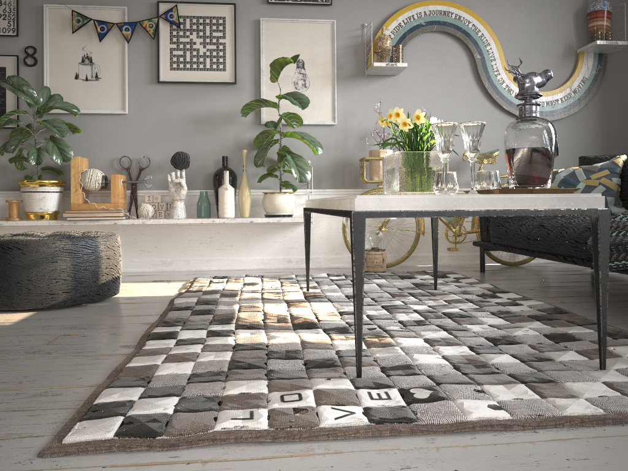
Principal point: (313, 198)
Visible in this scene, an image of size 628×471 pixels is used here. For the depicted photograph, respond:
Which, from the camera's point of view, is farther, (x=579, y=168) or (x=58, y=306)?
(x=579, y=168)

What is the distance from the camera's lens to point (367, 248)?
372 centimetres

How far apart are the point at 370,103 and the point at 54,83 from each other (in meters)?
2.34

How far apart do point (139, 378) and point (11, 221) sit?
106 inches

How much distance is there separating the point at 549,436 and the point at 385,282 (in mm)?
2074

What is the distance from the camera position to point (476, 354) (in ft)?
5.56

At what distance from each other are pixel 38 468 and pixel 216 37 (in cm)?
351

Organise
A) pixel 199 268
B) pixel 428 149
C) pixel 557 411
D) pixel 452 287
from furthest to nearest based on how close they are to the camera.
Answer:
pixel 199 268 → pixel 452 287 → pixel 428 149 → pixel 557 411

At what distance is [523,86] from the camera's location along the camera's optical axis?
5.45ft

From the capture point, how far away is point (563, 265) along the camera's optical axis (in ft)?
13.6

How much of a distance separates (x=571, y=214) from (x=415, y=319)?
88cm

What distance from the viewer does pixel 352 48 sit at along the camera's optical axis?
420 centimetres

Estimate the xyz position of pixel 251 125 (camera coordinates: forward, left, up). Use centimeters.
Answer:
(411, 47, 55)

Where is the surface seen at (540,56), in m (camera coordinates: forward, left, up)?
(4.37, -1.82, 1.14)

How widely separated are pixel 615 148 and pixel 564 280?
1.70 meters

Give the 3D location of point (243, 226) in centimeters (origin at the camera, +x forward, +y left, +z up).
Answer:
(410, 53, -21)

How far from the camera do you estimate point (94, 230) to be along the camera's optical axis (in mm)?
3977

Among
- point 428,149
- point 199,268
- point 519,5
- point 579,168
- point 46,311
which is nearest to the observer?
point 428,149

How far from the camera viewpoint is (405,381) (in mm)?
1397

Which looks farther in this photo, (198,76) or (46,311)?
(198,76)

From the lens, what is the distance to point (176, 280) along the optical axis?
3497mm

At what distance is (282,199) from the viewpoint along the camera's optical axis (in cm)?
384

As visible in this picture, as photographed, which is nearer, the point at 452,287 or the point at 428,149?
the point at 428,149
